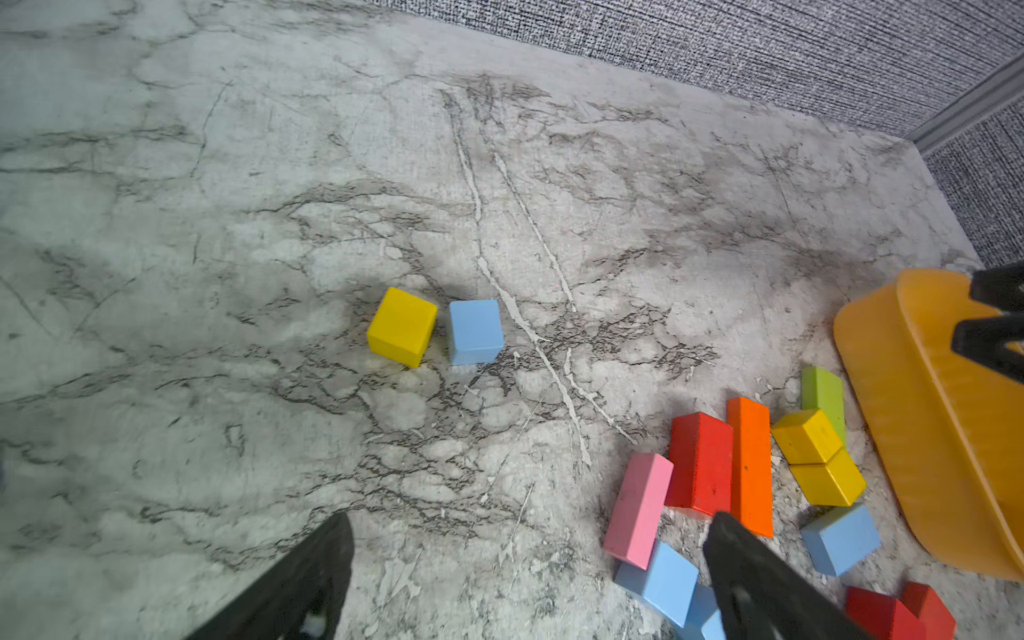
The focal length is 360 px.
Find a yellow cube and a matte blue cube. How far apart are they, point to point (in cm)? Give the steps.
Yellow cube: pixel (400, 329), depth ~ 19.5 cm
Matte blue cube: pixel (663, 585), depth ~ 19.3 cm
Offset across the image ~ 19.1 cm
Depth offset = 19.5 - 19.3 = 0.2 cm
Distance = sqrt(offset across the image**2 + depth offset**2) = sqrt(19.1**2 + 0.2**2) = 19.1 cm
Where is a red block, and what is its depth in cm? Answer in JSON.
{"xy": [702, 436], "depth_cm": 23.3}
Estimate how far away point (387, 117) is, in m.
0.270
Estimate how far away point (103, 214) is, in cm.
19.2
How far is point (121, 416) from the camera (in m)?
0.168
